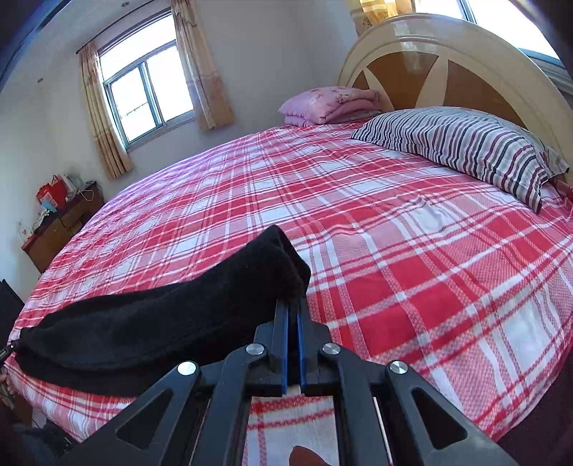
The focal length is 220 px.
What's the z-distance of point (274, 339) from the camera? 3 inches
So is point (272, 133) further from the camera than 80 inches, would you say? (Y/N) N
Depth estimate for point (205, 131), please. 73 inches
